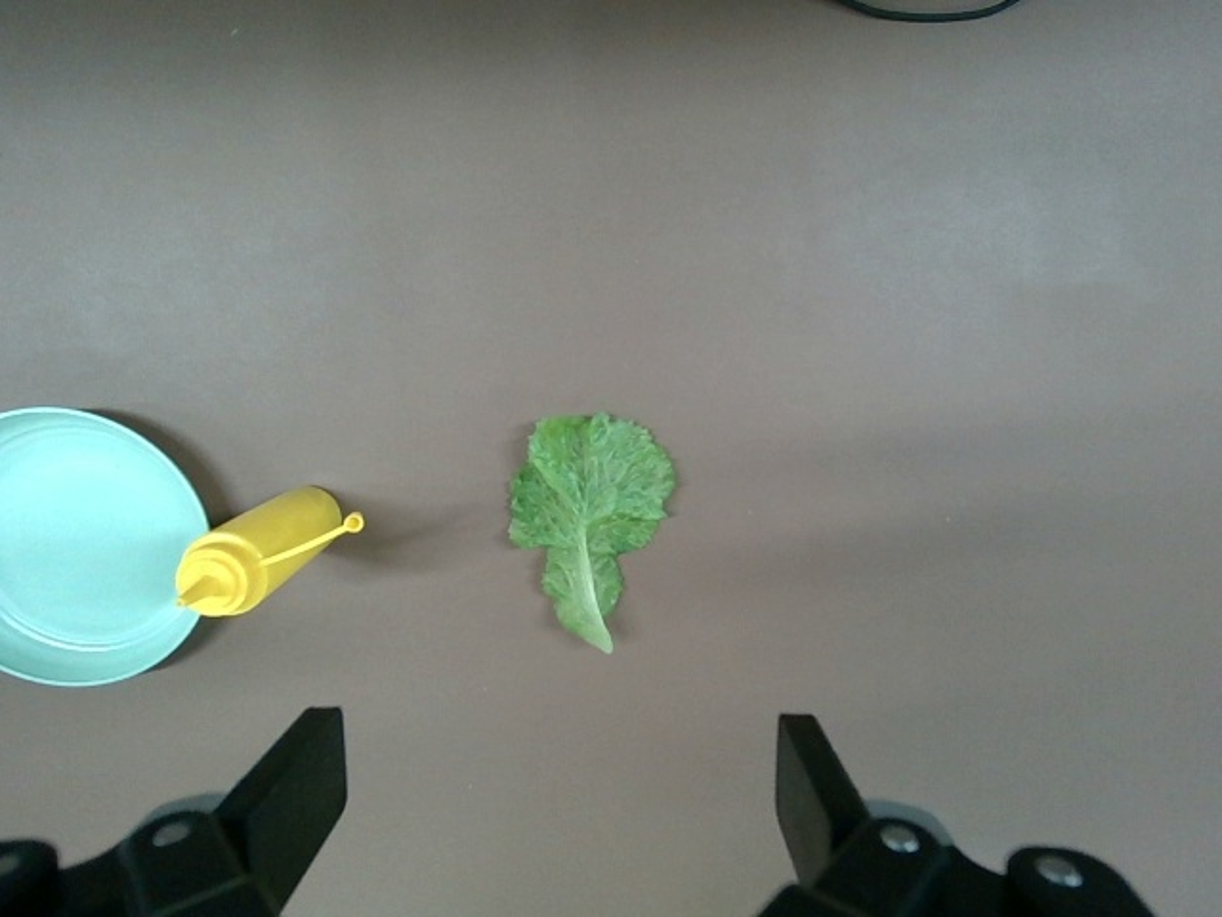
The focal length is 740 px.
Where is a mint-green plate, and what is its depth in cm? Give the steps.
Position in the image: (100, 514)
Endpoints: (104, 419), (104, 682)
Size in the image = 682 − 419 = 263 px
Physical size ≈ 18.8 cm
Depth = focal length × physical size ÷ size in the image = 740 × 18.8 ÷ 263 = 52.9 cm
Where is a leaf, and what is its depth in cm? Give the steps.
Position in the image: (592, 488)
Endpoints: (549, 595), (621, 418)
Size in the image = √((621 − 549)² + (595 − 418)²) = 191 px
Physical size ≈ 14.0 cm
Depth = focal length × physical size ÷ size in the image = 740 × 14.0 ÷ 191 = 54.2 cm
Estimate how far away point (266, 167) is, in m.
0.497
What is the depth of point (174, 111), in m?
0.488
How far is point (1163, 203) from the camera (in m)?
0.540
